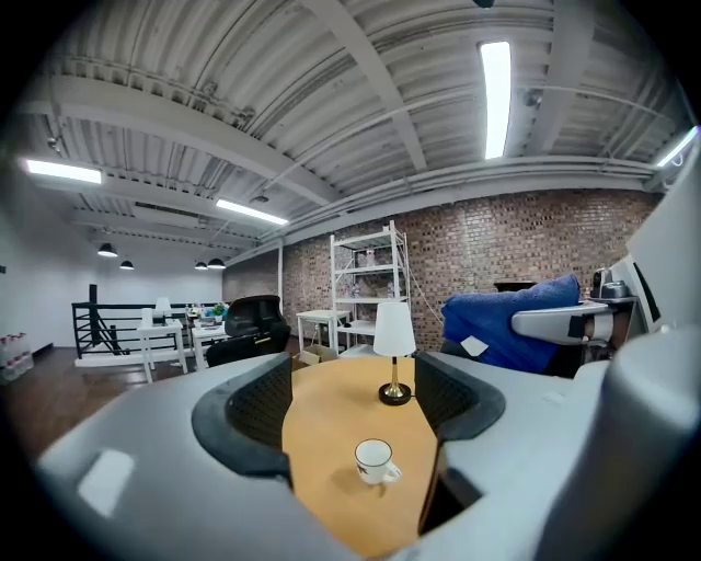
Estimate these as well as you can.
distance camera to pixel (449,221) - 2.123 meters.
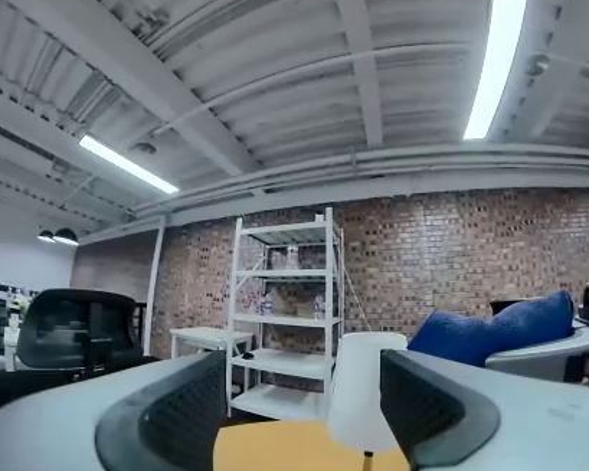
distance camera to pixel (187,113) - 1.528 meters.
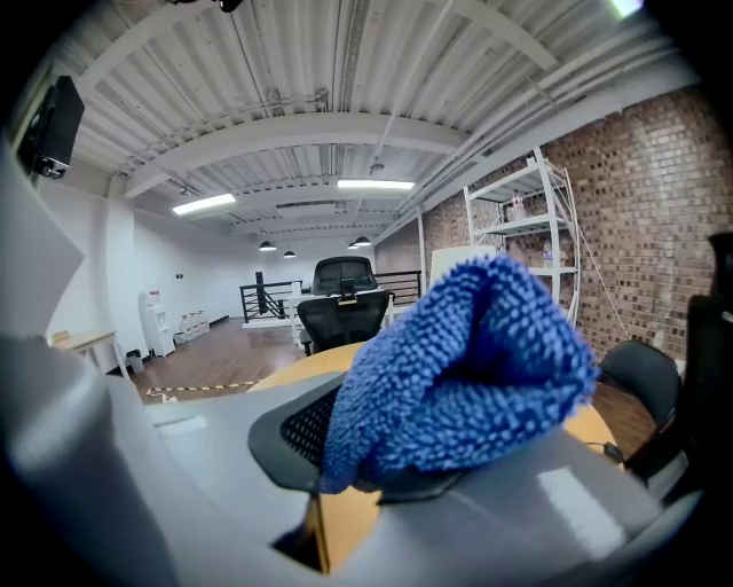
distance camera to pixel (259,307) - 3.536 meters.
